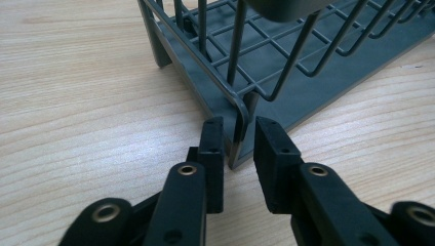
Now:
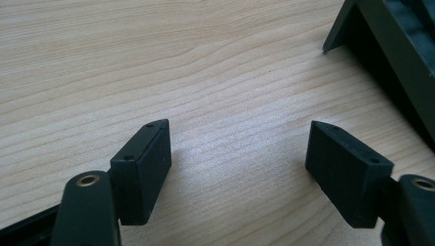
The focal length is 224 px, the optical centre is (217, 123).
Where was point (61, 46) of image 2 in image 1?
[113, 63]
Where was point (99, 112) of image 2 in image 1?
[149, 128]
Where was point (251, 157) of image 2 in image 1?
hidden
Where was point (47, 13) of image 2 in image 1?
[99, 31]
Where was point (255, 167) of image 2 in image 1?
hidden
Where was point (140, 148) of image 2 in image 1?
on the gripper
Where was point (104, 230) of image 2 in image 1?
on the gripper
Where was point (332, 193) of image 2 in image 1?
on the gripper
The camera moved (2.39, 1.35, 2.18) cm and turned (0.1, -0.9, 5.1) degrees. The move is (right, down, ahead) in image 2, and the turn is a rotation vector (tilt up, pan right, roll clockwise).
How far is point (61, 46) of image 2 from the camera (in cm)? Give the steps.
Same point in image 1: (113, 63)
Lens distortion: small
With the camera's turn undone = (113, 63) rotated by (-0.1, 0.9, -5.1) degrees = (112, 73)
Disparity in x = 112 − 61 = 51 px
Pixels from centre = 112 − 217 = -105 px
Depth = (focal length × move right − pixels from centre × move ahead) / disparity = (224 × 2.39 − (-105) × 2.18) / 51 = (535.36 − (-228.9)) / 51 = 764.26 / 51 = 15.0 cm
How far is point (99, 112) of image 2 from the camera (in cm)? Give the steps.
Same point in image 1: (149, 128)
Lens distortion: small
With the camera's turn undone = (149, 128) rotated by (-0.1, 0.9, -5.1) degrees = (154, 134)
Disparity in x = 154 − 99 = 55 px
Pixels from centre = 154 − 217 = -63 px
Depth = (focal length × move right − pixels from centre × move ahead) / disparity = (224 × 2.39 − (-63) × 2.18) / 55 = (535.36 − (-137.34)) / 55 = 672.7 / 55 = 12.2 cm
